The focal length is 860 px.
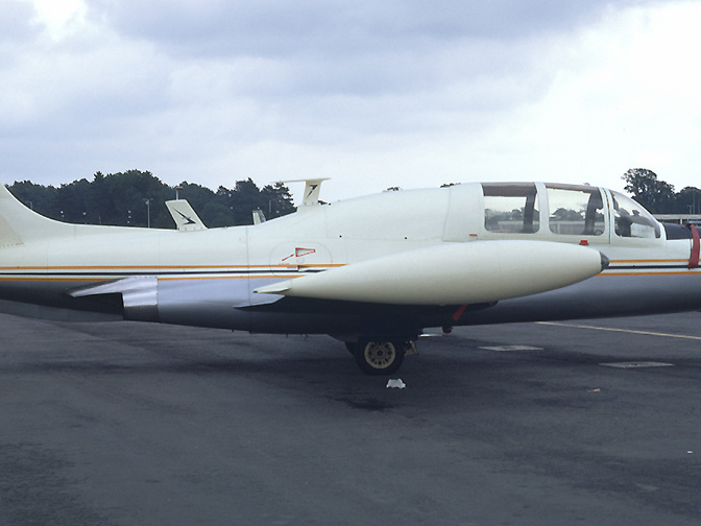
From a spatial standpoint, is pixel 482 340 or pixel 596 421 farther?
pixel 482 340

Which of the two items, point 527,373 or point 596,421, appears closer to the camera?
point 596,421

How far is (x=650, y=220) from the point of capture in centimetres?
1357

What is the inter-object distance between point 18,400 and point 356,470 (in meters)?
5.62

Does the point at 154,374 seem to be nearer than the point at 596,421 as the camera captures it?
No

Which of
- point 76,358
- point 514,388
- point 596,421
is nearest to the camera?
point 596,421

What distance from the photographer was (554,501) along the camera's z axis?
677cm

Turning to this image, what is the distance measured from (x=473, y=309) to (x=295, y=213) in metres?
3.31

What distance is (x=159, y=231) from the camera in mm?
13669

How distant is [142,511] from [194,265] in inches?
261

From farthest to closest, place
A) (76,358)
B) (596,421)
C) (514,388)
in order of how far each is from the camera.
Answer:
1. (76,358)
2. (514,388)
3. (596,421)

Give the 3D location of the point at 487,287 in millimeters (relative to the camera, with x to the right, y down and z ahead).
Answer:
(1771, 315, 11135)

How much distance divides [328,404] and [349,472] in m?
3.21

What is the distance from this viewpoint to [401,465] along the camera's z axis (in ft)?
25.9

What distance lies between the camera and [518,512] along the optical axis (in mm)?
6479

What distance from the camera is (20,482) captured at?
24.0ft

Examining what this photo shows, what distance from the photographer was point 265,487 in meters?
7.16

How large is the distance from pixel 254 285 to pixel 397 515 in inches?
263

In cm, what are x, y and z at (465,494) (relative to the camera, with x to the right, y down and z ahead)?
(93, 186, 699)

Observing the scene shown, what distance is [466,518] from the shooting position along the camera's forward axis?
636 centimetres

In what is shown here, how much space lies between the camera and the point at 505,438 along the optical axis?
8999 mm

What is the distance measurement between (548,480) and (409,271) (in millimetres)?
4242

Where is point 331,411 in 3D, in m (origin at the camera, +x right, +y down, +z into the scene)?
(-0.24, 1.80, 10.41)
